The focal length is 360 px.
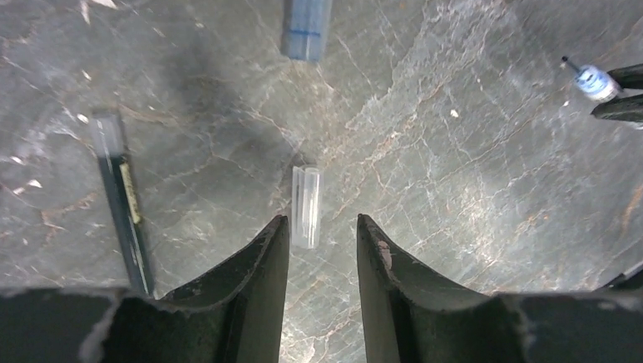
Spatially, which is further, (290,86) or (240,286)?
(290,86)

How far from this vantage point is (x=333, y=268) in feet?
0.65

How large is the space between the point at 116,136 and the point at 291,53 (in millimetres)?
73

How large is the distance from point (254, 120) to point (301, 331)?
0.13 meters

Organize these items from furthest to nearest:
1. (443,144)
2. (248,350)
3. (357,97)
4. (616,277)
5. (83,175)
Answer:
(616,277), (443,144), (357,97), (83,175), (248,350)

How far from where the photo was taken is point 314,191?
175mm

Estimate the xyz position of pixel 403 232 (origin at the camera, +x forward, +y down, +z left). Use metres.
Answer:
(0.205, 0.029, -0.047)

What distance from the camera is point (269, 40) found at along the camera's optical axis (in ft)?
0.47

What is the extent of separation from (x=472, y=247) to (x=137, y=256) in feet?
0.63

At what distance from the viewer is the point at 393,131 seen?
17.7 centimetres

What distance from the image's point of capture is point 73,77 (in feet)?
0.41

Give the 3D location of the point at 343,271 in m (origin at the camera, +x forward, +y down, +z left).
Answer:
(0.202, 0.050, -0.013)

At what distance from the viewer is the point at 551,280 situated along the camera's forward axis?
0.28 metres

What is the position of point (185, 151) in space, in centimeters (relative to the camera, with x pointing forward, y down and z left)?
(14.8, -1.2, 5.6)

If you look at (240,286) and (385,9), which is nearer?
(240,286)

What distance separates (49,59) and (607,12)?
0.26 metres

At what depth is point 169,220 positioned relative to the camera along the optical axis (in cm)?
15.8

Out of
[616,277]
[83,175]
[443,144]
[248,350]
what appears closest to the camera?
[248,350]

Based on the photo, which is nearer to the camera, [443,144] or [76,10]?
[76,10]

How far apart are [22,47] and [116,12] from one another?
0.105ft

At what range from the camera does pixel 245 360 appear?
0.220ft

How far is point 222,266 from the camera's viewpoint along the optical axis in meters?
0.09

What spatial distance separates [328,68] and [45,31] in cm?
10.1
